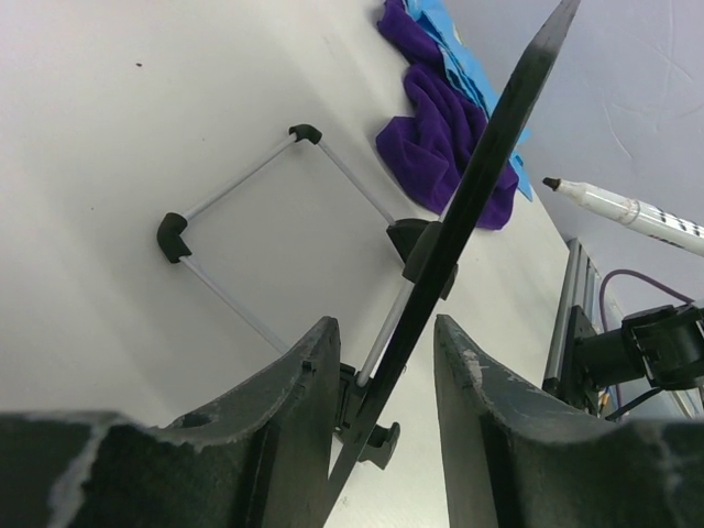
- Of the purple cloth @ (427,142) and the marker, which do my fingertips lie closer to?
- the marker
